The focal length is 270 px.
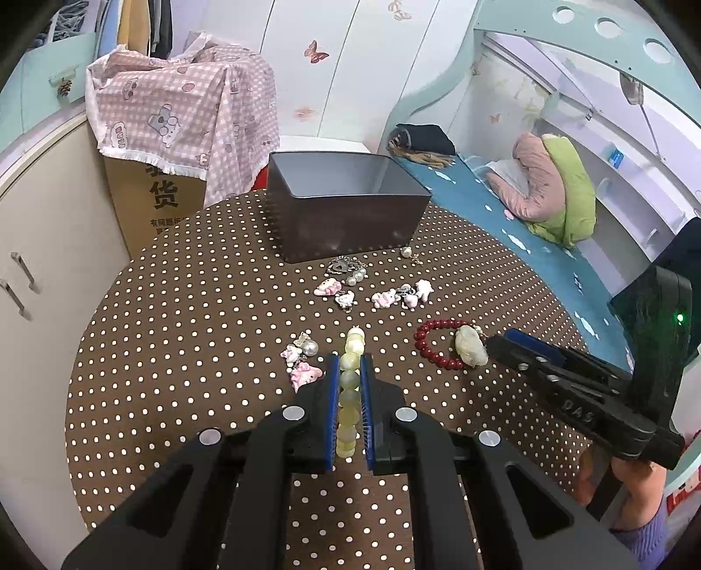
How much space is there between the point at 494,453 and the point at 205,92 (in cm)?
77.5

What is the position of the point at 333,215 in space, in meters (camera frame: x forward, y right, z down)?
(0.214, -0.015, -0.064)

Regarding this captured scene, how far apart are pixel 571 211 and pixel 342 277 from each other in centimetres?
146.6

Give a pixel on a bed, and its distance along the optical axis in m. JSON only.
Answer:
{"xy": [515, 224], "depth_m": 1.179}

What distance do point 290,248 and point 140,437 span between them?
7.41 inches

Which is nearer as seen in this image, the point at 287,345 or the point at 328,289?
the point at 287,345

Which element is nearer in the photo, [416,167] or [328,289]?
[328,289]

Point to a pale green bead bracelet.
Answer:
(348, 383)

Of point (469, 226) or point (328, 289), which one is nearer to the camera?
point (328, 289)

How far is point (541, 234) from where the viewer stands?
3.882ft

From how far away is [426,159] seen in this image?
1.272 meters

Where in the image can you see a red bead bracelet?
[430,343]

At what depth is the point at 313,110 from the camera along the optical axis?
3.962 feet

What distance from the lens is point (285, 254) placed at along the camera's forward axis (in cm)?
23.1

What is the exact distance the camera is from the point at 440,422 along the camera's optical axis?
173mm

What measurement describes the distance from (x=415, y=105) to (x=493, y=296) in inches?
58.13

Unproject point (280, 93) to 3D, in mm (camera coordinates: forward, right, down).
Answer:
(1078, -368, -1035)

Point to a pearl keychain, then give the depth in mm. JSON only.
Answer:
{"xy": [348, 267], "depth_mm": 248}

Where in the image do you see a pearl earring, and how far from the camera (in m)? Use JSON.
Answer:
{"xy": [408, 254], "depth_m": 0.277}

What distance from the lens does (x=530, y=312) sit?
0.281 m

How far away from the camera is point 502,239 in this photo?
101.5cm

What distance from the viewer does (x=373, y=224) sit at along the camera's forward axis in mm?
243

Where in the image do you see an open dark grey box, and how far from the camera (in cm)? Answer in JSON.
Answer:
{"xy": [345, 205], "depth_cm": 21.1}
